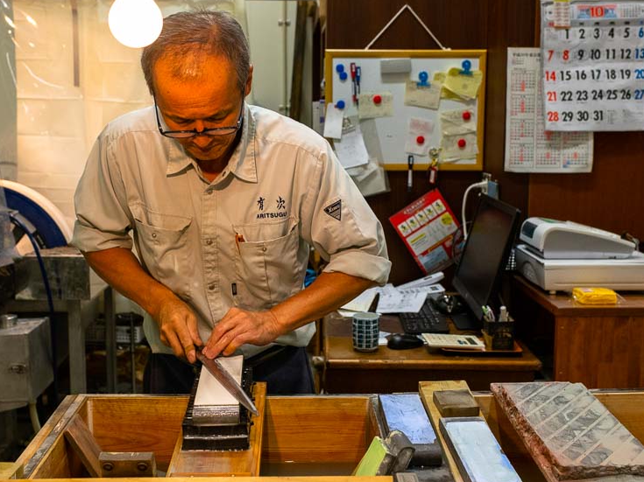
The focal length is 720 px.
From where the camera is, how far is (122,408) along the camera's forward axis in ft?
4.43

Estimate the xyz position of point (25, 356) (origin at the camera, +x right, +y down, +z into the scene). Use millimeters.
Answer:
(-1017, 397, 2481)

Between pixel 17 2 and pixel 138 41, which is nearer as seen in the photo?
pixel 138 41

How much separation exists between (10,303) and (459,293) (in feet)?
5.81

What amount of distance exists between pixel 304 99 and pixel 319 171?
311 cm

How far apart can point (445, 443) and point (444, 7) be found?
2.31 m

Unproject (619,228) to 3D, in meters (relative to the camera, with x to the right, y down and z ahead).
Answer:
(1.25, -0.05, 3.03)

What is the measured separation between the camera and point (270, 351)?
1.73 meters

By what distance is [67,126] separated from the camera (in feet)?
10.6

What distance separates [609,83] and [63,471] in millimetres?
2528

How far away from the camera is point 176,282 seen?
165cm

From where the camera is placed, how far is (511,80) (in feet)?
9.76

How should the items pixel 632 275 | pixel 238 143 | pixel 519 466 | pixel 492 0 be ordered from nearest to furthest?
pixel 519 466 < pixel 238 143 < pixel 632 275 < pixel 492 0

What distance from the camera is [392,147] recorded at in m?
3.11

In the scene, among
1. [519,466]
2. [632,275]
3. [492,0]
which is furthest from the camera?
[492,0]

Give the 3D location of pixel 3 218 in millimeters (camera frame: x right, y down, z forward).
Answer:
(-1045, -75, 2366)

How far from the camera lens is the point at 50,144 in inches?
129

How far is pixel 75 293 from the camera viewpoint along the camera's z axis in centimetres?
273

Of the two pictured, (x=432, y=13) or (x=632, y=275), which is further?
(x=432, y=13)

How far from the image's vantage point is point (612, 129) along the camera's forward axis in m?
2.92

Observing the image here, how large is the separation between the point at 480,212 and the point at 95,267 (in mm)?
1561

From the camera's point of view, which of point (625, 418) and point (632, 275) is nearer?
point (625, 418)

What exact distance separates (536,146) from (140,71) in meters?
1.73
